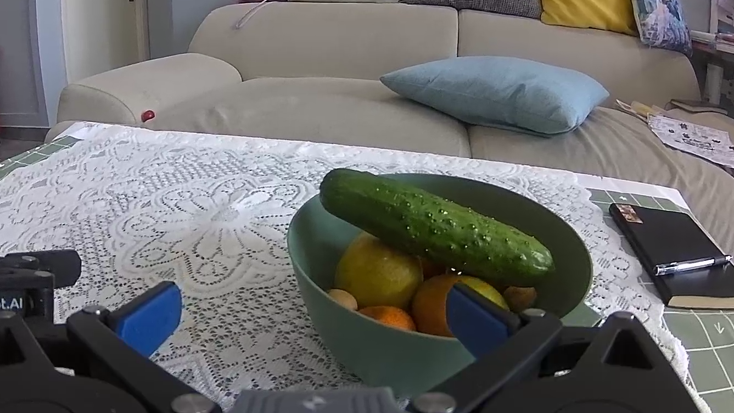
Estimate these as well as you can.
To bring the orange at x=429, y=302 to the black notebook, should the robot move it toward the left or the right side of the image?
=> Right
From the camera's view, to reach the black notebook, which way must the green bowl at x=408, y=362 travel horizontally?
=> Right
i want the cucumber at x=414, y=221 where the green bowl at x=408, y=362 is. how far left/right, up/down and forward/back in camera terms? I need it in inches.
=> Left: 0.6in; down: 2.4in; back: 2.3in
